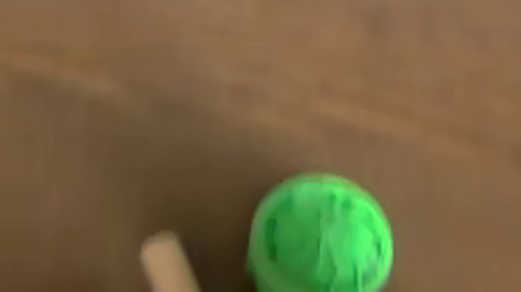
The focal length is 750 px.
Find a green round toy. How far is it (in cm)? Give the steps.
Position in the image: (321, 249)
Opposite edges: (250, 252), (391, 252)
Span in pixels = 391 - 250 = 141 px
Actual span ≈ 5.1 cm
Distance from the camera = focal length * actual span / span in pixels = 750 * 5.1 / 141 = 27.1 cm
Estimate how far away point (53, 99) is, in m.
0.309
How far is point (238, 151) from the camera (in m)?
0.308
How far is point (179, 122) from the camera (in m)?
0.312
